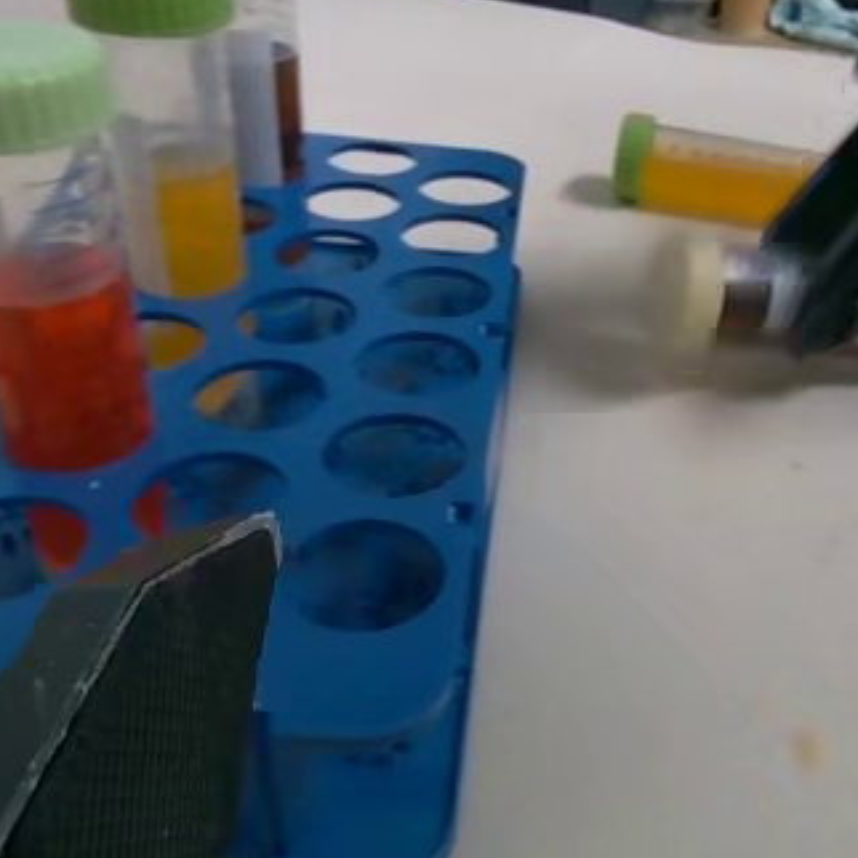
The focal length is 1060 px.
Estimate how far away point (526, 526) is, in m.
0.26
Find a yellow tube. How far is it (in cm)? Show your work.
Location: (742, 169)
Opposite edges: (704, 218), (721, 137)
Span in pixels = √((721 - 704)² + (218 - 137)²) = 83 px
True span ≈ 3.3 cm
Depth = focal length × true span / span in pixels = 1060 × 3.3 / 83 = 42.1 cm
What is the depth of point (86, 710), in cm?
6.5
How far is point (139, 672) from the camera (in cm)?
7.1
